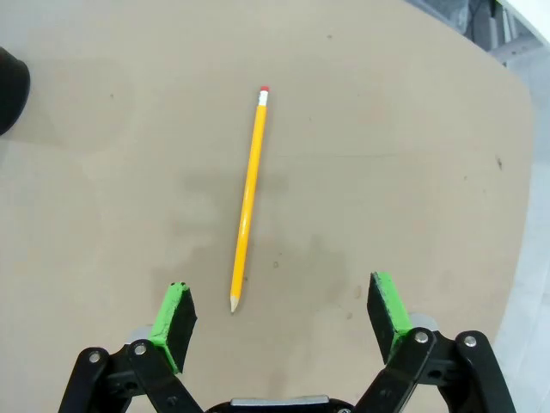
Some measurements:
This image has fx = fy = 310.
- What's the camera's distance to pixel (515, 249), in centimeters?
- Somewhere near 30.1 centimeters.
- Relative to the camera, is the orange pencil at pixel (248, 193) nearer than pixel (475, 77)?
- yep
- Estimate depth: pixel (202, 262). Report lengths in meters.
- That's 0.236 meters.
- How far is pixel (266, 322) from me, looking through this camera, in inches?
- 9.7 inches or so.
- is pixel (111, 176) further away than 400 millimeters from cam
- nope
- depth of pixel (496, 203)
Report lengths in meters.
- Around 0.291 meters.
